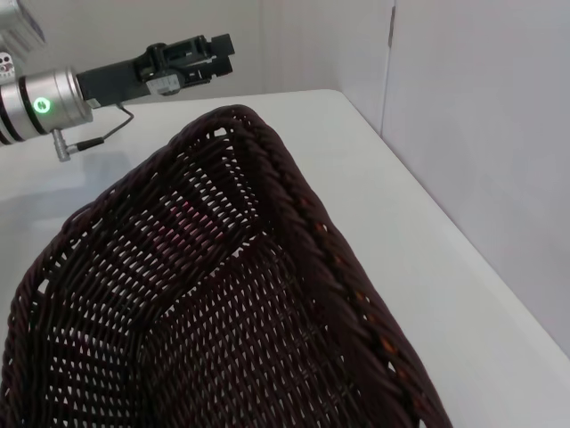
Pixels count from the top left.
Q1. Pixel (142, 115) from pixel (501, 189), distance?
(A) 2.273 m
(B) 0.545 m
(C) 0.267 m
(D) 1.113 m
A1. B

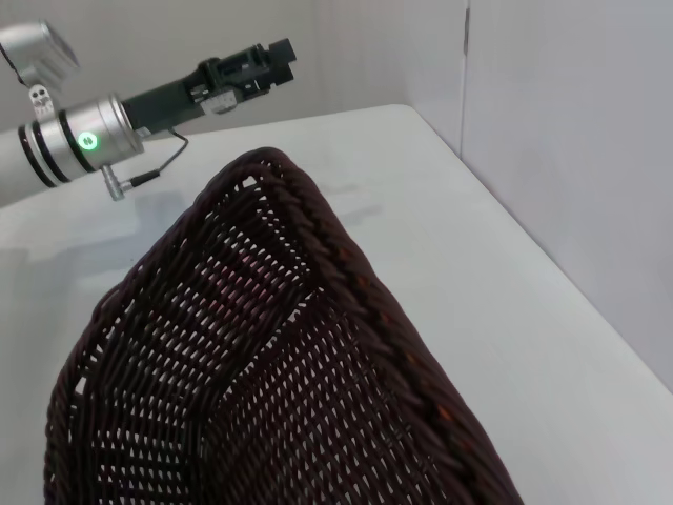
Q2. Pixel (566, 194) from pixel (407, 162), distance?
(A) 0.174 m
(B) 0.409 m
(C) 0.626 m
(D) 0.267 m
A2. D

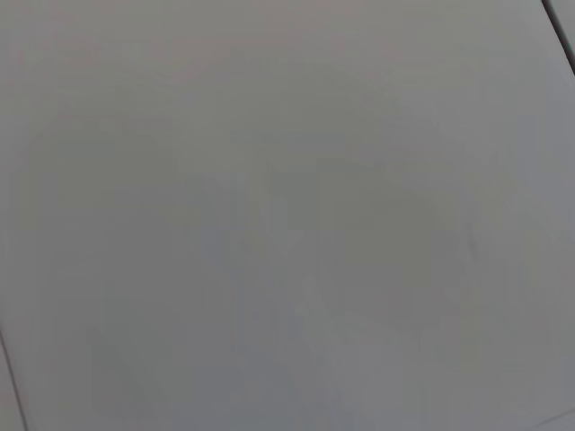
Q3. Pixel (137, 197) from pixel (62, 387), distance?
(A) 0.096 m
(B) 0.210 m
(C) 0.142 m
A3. C

